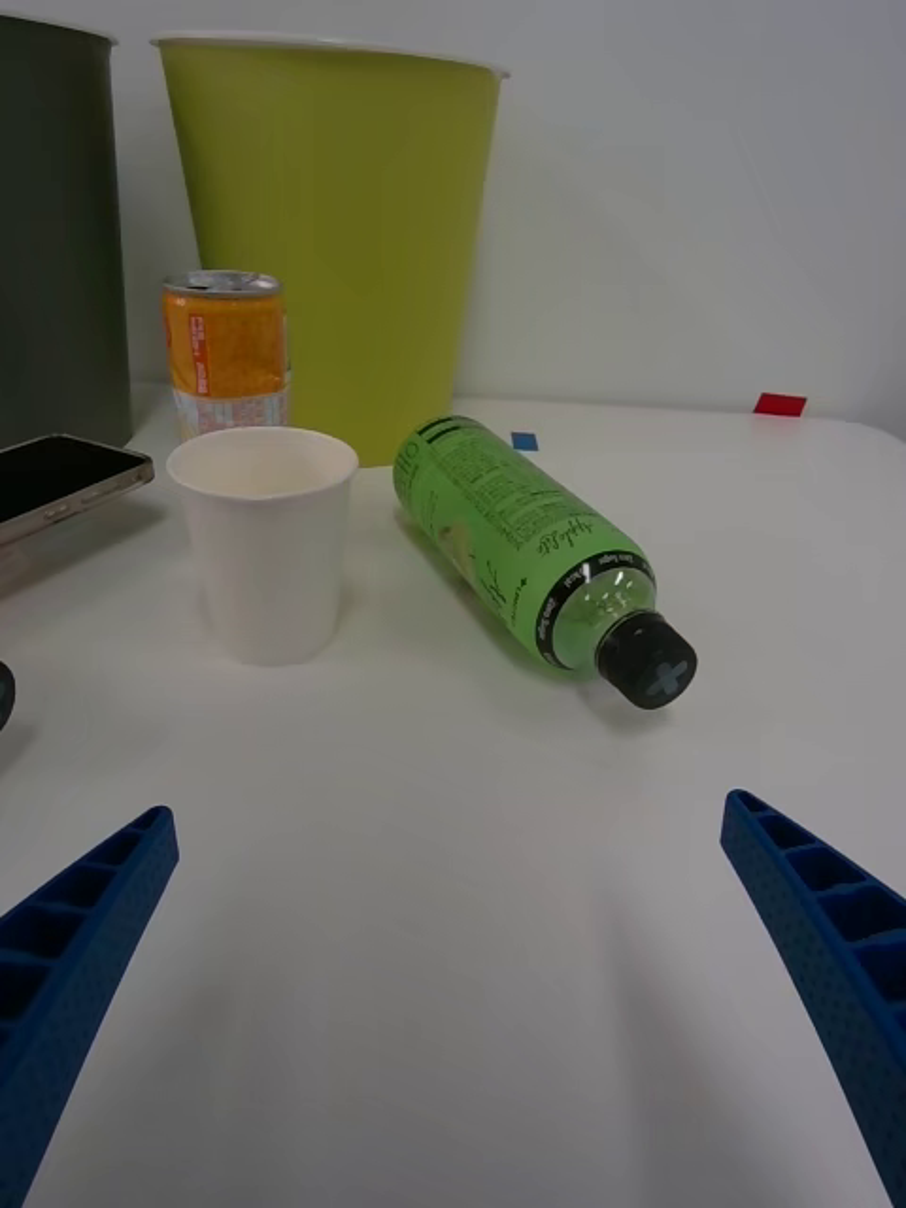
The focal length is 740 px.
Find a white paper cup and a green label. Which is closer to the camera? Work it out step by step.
White paper cup: pixel (265, 536), depth ~ 26.8 cm
Green label: pixel (521, 533), depth ~ 30.6 cm
Comparison: 26.8 < 30.6
Closer: white paper cup
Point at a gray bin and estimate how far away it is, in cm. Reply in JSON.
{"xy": [59, 227], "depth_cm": 39.9}
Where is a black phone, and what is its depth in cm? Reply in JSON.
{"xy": [59, 484], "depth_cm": 35.2}
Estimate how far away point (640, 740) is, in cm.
28.9
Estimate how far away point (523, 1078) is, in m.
0.182
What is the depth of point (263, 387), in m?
0.333
